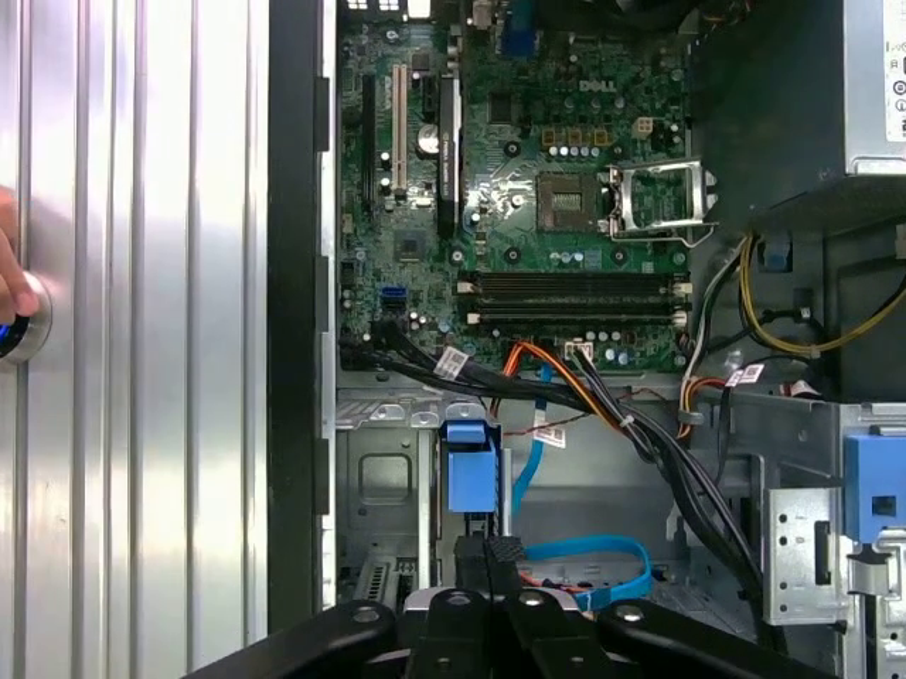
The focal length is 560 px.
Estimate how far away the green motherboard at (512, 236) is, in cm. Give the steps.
True span ~ 20.3 cm
Opposite edges: (509, 344), (517, 57)
Span in the image = sqrt((517 - 509)**2 + (344 - 57)**2) = 287 px
Distance from the camera = focal length * true span / span in the image = 560 * 20.3 / 287 = 39.6 cm
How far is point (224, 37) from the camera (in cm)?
40.7
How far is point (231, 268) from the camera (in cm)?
40.4
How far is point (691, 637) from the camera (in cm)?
10.4
